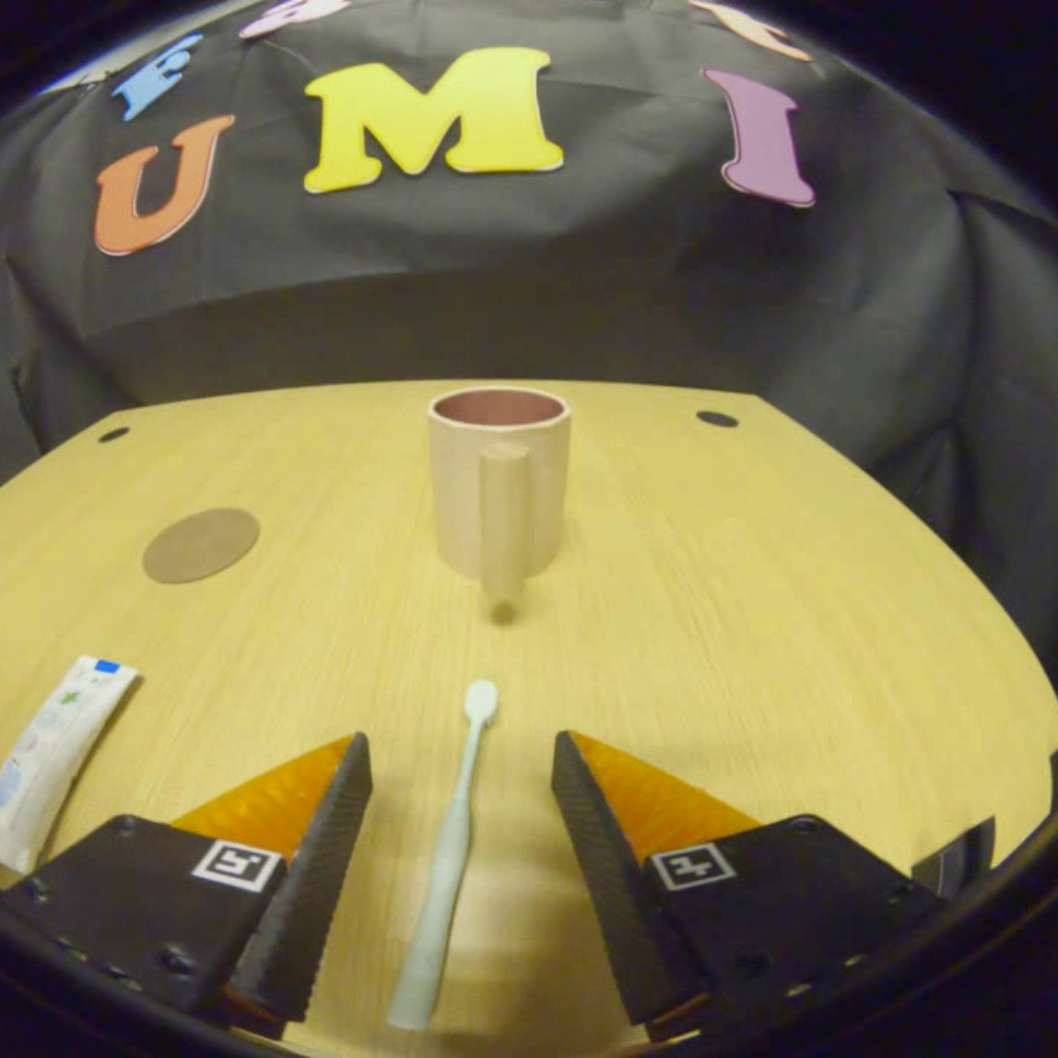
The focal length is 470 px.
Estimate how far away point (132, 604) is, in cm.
26.8
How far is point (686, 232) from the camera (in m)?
0.45
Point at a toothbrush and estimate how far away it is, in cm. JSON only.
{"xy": [481, 710], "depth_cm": 19.9}
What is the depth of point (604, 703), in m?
0.21
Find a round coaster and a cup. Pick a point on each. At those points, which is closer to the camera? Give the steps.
Round coaster: pixel (200, 545), depth: about 32.5 cm
Cup: pixel (487, 457), depth: about 21.2 cm
Comparison: 21.2 < 32.5
Answer: cup
